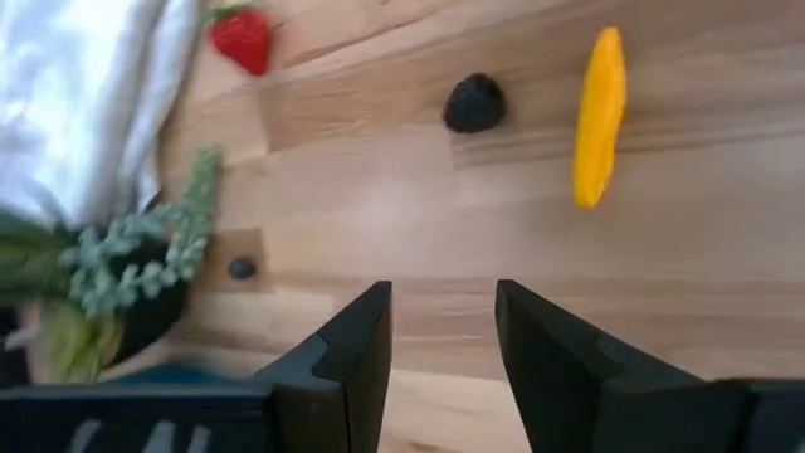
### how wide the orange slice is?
16 millimeters

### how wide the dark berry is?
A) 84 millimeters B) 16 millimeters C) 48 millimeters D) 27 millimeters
D

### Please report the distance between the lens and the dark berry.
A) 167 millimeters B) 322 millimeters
A

